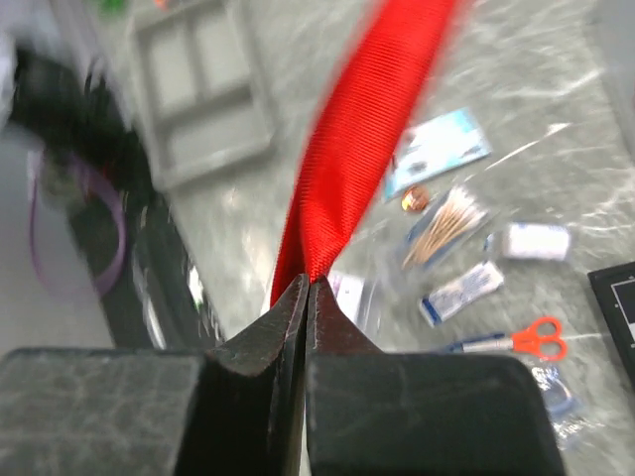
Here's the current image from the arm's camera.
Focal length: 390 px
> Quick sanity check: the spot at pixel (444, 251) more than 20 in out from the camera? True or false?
False.
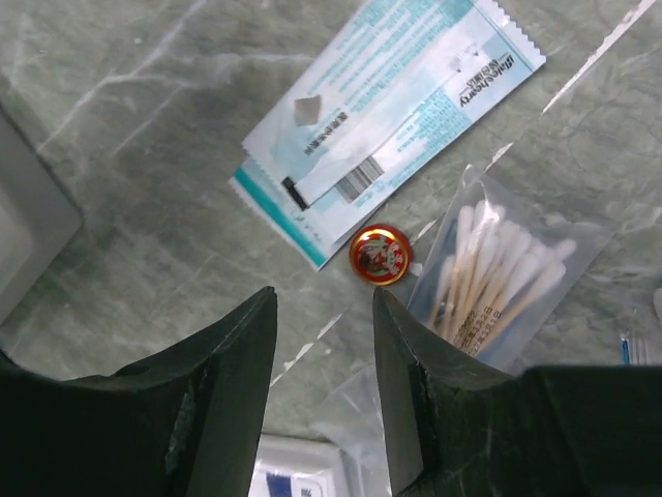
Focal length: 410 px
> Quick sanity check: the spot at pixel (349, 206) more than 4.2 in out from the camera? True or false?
True.
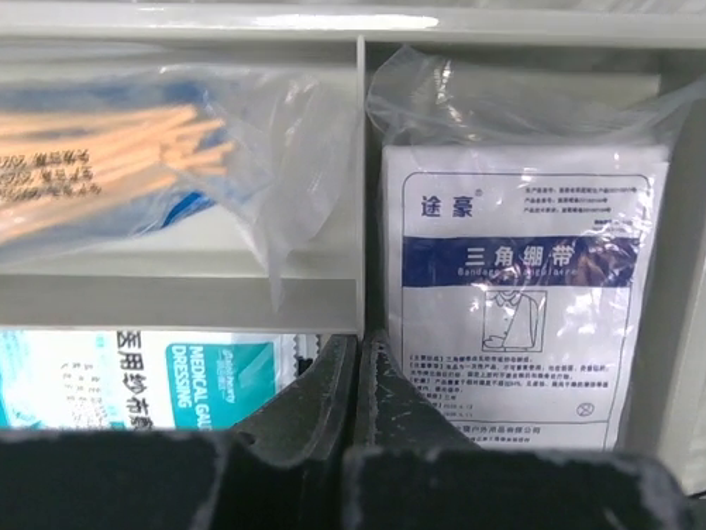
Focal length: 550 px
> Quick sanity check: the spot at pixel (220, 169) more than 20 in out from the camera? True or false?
False.
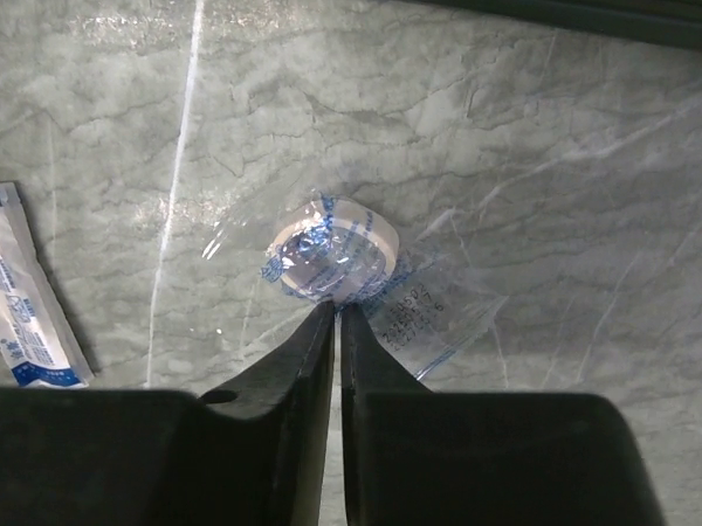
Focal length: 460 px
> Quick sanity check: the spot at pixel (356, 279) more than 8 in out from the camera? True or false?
False.
